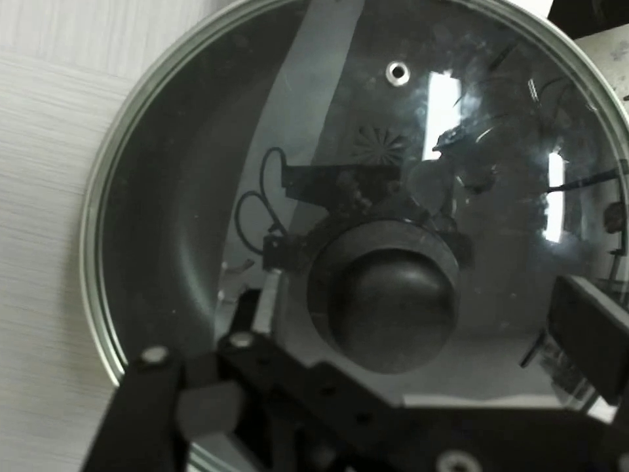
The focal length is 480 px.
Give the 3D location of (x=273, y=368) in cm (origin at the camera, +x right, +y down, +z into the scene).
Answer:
(-0.9, 2.9, 10.5)

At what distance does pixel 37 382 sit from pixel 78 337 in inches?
1.81

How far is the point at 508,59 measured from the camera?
0.665 ft

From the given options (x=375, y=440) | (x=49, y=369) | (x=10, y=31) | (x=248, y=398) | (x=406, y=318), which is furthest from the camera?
(x=49, y=369)

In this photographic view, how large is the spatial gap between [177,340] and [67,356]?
0.14 metres

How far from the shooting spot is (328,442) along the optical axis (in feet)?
0.28

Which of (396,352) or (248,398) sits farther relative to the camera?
(396,352)

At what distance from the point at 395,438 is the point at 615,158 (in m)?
0.18

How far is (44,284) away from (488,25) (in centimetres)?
30.8

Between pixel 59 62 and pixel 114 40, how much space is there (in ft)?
0.12

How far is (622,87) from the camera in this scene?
1.18m

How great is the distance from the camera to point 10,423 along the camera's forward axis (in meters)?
0.35

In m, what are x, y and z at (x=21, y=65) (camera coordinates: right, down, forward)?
(-0.179, -0.105, 0.301)

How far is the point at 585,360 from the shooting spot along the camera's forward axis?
0.14 metres

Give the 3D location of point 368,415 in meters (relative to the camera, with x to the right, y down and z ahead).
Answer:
(0.010, 0.032, 0.085)

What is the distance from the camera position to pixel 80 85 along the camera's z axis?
0.995 feet

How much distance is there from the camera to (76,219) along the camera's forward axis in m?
0.32

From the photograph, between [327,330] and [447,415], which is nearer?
[447,415]

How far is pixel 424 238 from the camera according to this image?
0.573 ft

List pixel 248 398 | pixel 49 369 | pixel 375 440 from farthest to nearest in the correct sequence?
pixel 49 369 → pixel 248 398 → pixel 375 440

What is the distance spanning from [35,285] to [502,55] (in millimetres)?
314

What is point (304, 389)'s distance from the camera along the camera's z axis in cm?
9.2

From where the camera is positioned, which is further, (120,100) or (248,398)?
(120,100)
